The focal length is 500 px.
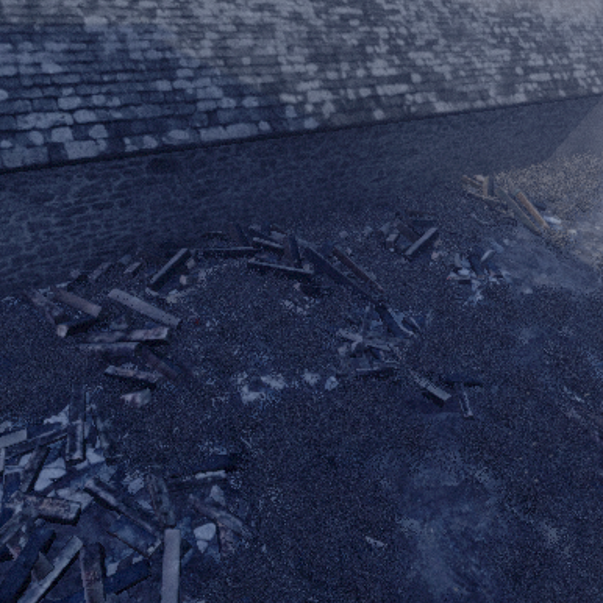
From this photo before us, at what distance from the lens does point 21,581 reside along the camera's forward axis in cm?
656

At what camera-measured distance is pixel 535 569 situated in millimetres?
6844

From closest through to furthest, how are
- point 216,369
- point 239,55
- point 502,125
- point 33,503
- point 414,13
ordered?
point 33,503
point 216,369
point 239,55
point 414,13
point 502,125

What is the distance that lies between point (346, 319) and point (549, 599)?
5582 mm

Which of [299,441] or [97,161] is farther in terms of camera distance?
[97,161]

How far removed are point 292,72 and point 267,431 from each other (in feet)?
26.2

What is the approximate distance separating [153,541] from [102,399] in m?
2.55

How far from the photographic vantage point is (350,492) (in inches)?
285

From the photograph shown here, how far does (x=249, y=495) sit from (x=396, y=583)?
2184 millimetres

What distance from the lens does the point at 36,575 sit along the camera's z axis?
6.64 m

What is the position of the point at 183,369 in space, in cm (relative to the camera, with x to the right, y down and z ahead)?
(-199, 111, 913)

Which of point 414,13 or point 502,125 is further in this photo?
point 502,125

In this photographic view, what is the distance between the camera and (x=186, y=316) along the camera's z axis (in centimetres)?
988

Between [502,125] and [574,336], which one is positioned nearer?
[574,336]

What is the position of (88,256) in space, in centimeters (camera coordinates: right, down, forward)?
(-431, -98, 1070)

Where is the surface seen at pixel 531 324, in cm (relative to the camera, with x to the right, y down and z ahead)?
(502, 47, 1054)

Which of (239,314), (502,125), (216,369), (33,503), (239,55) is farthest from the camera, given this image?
(502,125)

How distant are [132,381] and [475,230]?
9194 mm

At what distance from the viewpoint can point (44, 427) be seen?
812cm

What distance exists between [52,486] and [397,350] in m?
5.88

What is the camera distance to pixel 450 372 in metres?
9.33

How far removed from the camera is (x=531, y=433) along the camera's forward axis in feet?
27.1

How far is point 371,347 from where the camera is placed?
9797 mm
